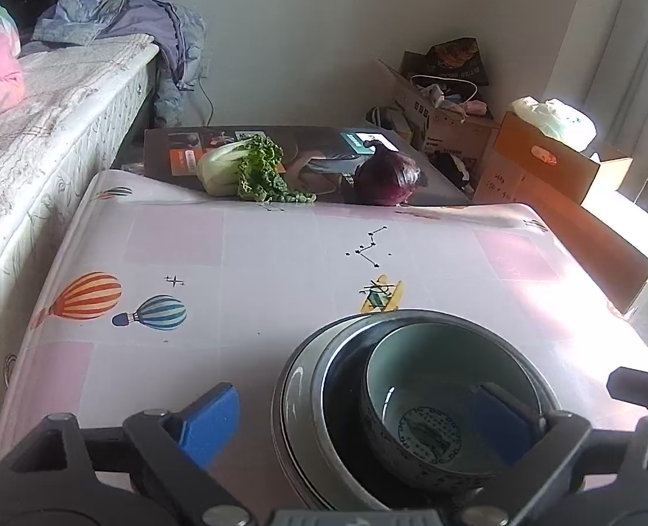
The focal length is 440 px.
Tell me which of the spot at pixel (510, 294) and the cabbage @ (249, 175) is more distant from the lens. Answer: cabbage @ (249, 175)
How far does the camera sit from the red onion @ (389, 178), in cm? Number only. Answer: 62.0
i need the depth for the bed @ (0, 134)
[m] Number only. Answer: 0.482
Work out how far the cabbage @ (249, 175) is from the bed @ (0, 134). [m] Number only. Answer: 0.385
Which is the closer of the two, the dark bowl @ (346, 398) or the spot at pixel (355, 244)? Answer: dark bowl @ (346, 398)
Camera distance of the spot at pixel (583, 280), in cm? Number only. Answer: 51.0
